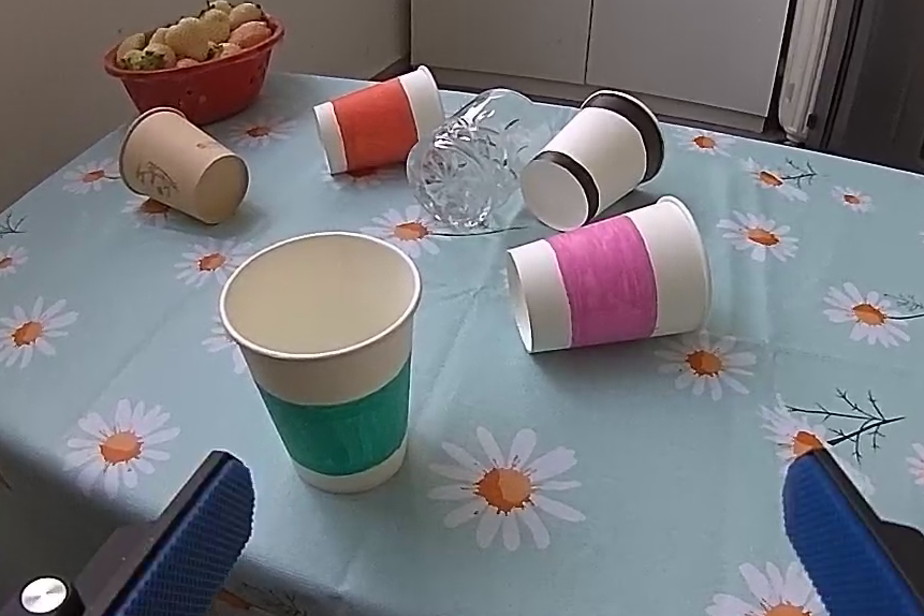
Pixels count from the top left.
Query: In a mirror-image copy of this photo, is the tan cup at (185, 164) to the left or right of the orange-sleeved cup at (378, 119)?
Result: Right
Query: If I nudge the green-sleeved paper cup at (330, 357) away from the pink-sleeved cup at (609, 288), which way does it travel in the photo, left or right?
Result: Left
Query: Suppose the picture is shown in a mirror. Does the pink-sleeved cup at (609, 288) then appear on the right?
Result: No
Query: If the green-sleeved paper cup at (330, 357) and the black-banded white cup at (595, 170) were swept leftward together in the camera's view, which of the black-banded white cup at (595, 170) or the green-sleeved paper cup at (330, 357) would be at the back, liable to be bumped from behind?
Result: The black-banded white cup
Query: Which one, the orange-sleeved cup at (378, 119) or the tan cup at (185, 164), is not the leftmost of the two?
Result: The orange-sleeved cup
